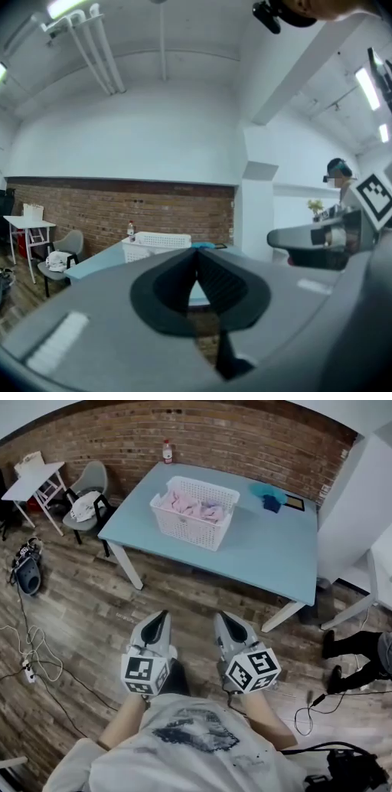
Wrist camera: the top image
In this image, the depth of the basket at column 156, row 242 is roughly twenty-nine inches.
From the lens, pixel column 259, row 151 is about forty-three inches away.
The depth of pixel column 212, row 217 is fifty-one inches.
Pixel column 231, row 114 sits fifty-four inches from the camera.
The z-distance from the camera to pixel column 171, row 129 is forty-eight inches.
